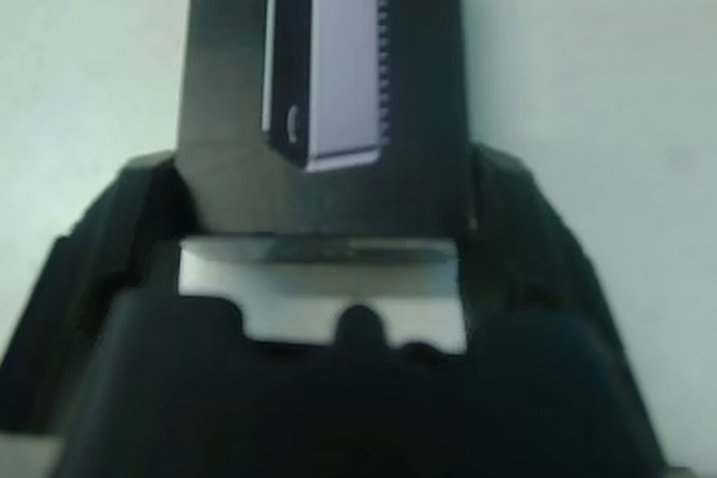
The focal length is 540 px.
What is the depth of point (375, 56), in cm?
10.6
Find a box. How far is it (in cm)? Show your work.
Pixel: (324, 146)
Edge pixels: (190, 15), (459, 6)
Size in the image = √((459 - 190)² + (15 - 6)²) = 269 px
Real size ≈ 5.5 cm
Depth = focal length · real size / size in the image = 540 · 5.5 / 269 = 11.0 cm
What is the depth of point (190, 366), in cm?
5.1
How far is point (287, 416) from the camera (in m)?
0.047
